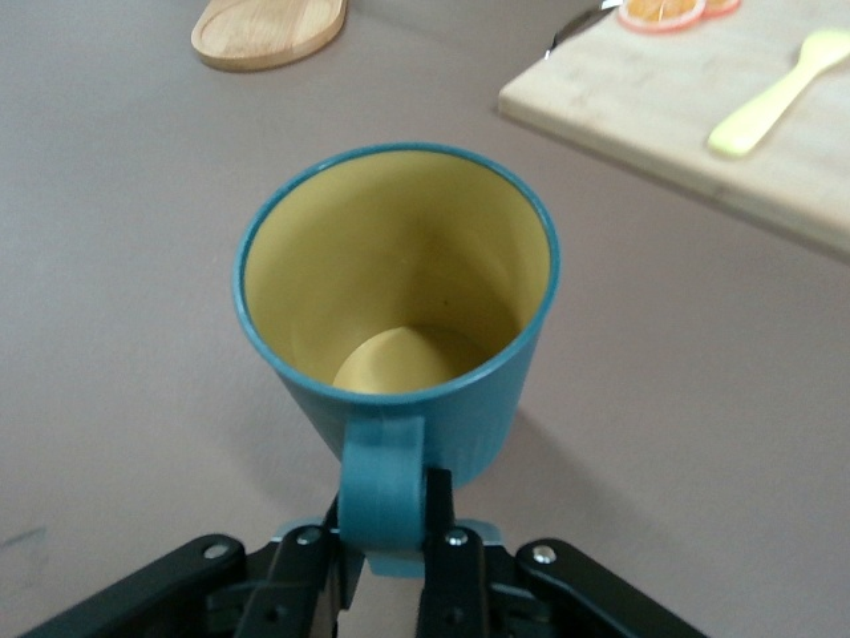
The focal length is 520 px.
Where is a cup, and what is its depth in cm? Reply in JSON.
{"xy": [396, 269], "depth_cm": 17.7}
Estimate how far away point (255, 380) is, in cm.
25.0
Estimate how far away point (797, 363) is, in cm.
22.4
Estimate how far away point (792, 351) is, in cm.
22.7
